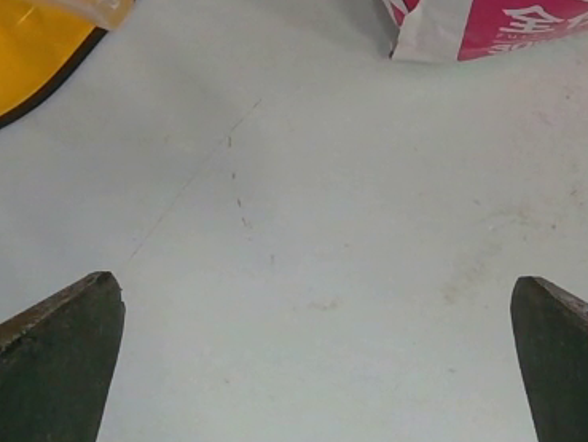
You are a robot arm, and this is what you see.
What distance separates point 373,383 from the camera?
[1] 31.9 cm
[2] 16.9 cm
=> [1]
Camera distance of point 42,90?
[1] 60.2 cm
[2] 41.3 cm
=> [2]
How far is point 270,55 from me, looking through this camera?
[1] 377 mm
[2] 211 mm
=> [1]
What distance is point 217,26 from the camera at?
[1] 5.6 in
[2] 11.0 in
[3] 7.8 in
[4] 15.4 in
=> [4]
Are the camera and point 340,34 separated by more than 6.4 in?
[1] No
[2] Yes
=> [2]
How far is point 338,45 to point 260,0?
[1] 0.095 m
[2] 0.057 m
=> [2]
